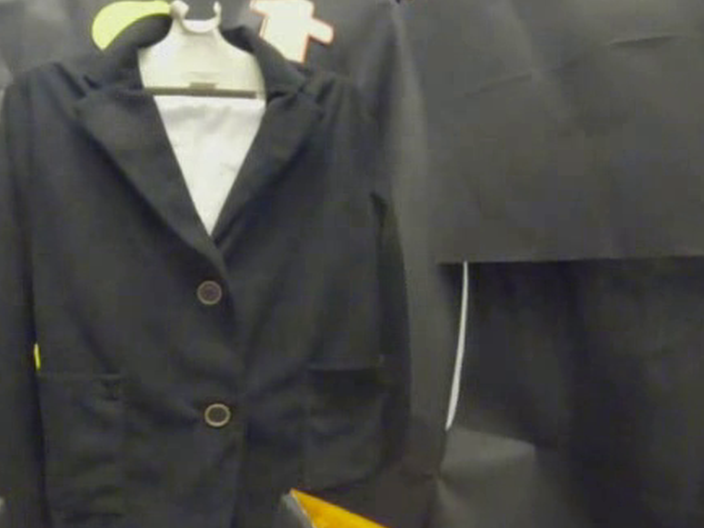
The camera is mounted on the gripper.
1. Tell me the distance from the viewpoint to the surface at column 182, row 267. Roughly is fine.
46 cm
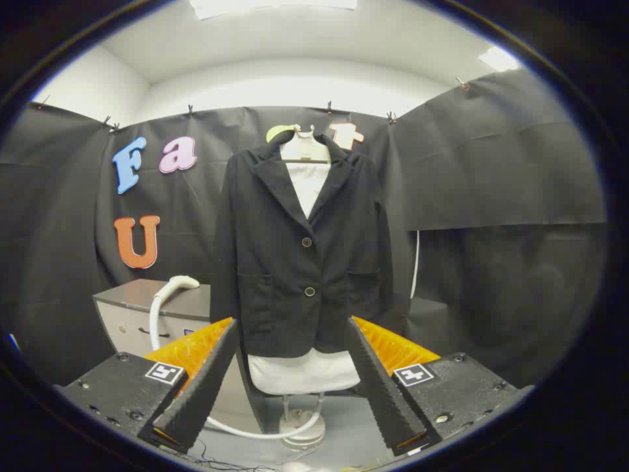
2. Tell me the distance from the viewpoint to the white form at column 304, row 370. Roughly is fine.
43 cm
